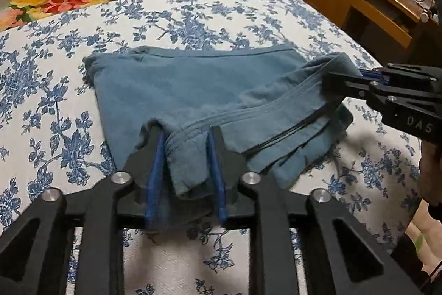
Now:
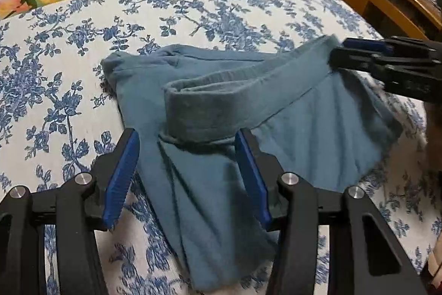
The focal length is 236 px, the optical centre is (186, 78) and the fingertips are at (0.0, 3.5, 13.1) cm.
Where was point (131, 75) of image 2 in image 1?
[105, 67]
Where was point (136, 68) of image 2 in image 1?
[108, 62]
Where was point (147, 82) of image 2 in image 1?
[116, 71]
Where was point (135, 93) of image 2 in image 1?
[107, 79]
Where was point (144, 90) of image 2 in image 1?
[114, 79]
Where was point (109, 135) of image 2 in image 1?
[88, 114]
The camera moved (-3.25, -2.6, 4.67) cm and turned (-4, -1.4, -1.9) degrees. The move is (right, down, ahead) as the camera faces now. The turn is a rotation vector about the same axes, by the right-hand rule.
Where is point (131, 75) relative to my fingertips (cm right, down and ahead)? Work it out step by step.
Match in image 1: (105, 67)
Lens distortion: small
With the camera's turn undone = (105, 67) rotated by (4, 1.4, 1.9) degrees = (112, 48)
Parallax in y = 48 - 75 = -27 px
Pixels from centre = 48 - 78 = -30 px
Depth = (focal length * move down - pixels from centre * move ahead) / parallax = (236 * (-2.6) - (-30) * 4.67) / (-27) = (-613.6 - (-140.1)) / (-27) = -473.5 / (-27) = 17.5 cm
Right of the camera = (x - centre x) * depth / focal length = (131 - 186) * 17.5 / 236 = -4.1 cm
Down from the camera = (y - centre y) * depth / focal length = (75 - 78) * 17.5 / 236 = -0.2 cm
From the fingertips = (right, down, depth) - fingertips = (-4.1, -0.2, 17.5) - (0.0, 3.5, 13.1) = (-4.1, -3.7, 4.4) cm
Would closing now pinch that exact spot? no
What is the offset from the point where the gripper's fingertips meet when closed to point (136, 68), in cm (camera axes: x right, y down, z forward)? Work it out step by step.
Match in image 1: (108, 62)
Lens distortion: small
With the camera's turn undone = (108, 62) rotated by (4, 1.4, 1.9) degrees = (115, 43)
Parallax in y = 43 - 68 = -25 px
Pixels from centre = 43 - 78 = -35 px
Depth = (focal length * move down - pixels from centre * move ahead) / parallax = (236 * (-2.6) - (-35) * 4.67) / (-25) = (-613.6 - (-163.45)) / (-25) = -450.15 / (-25) = 18.0 cm
Right of the camera = (x - centre x) * depth / focal length = (136 - 186) * 18.0 / 236 = -3.8 cm
Down from the camera = (y - centre y) * depth / focal length = (68 - 78) * 18.0 / 236 = -0.8 cm
From the fingertips = (right, down, depth) - fingertips = (-3.8, -0.8, 18.0) - (0.0, 3.5, 13.1) = (-3.8, -4.3, 4.9) cm
Would closing now pinch that exact spot? no
